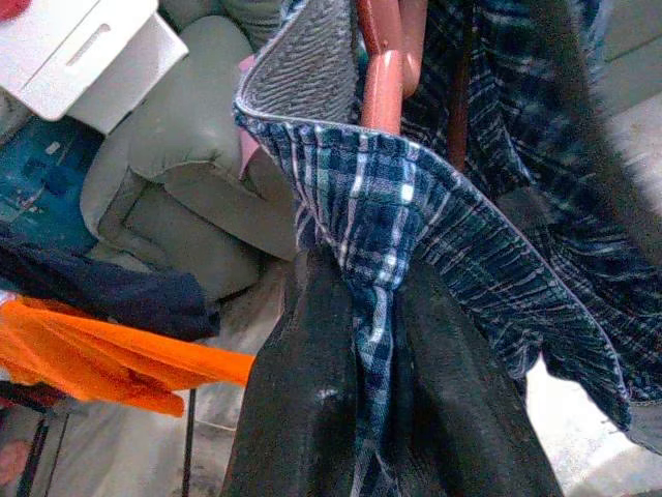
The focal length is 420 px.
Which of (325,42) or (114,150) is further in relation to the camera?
(114,150)

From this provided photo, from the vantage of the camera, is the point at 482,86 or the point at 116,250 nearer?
the point at 482,86

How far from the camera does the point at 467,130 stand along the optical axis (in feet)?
0.479

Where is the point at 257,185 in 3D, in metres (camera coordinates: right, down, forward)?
(-0.159, -0.130, 0.887)

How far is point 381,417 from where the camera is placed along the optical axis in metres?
0.068

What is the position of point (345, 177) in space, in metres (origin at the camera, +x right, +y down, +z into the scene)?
(0.002, -0.011, 0.067)

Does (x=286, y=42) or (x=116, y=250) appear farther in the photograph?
(x=116, y=250)

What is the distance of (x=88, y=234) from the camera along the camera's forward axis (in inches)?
39.98

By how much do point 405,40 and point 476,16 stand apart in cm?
3.9

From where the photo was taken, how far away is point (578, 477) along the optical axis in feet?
2.159

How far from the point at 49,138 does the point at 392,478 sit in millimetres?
1216

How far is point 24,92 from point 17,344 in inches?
25.38

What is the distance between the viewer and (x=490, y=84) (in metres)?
0.135

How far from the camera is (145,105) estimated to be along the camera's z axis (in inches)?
38.90

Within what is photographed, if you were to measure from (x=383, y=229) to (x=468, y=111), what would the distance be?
0.306 ft

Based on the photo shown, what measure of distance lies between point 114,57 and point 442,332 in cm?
106.6

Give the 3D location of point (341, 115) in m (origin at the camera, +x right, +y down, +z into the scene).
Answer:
(0.003, -0.036, 0.113)

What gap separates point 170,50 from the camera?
100.3 centimetres

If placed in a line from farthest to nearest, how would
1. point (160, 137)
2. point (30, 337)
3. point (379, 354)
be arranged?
point (160, 137), point (30, 337), point (379, 354)

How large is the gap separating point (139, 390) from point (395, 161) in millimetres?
727

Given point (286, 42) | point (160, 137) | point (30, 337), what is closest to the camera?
point (286, 42)

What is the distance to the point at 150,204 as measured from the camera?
0.951 m

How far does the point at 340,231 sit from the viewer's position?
0.236 feet
